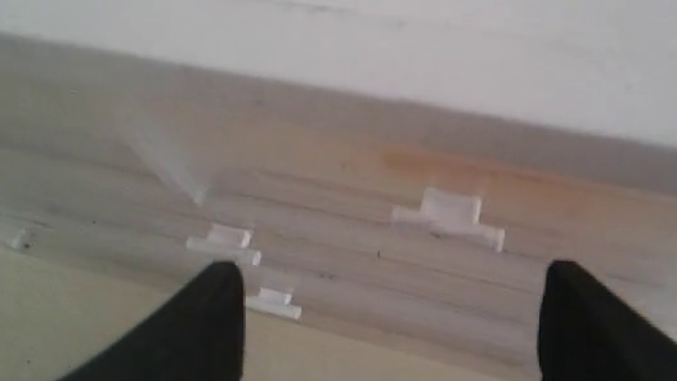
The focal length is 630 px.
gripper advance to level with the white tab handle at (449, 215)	41 millimeters
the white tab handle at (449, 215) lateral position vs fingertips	14 millimeters right
